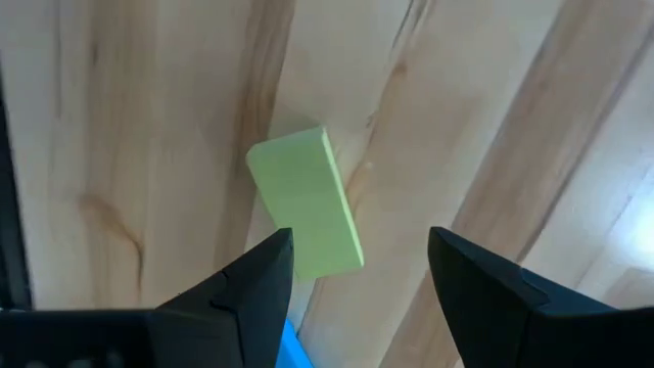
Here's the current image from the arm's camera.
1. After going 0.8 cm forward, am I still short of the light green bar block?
Yes
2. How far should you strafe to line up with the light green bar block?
Left by 2.1 cm
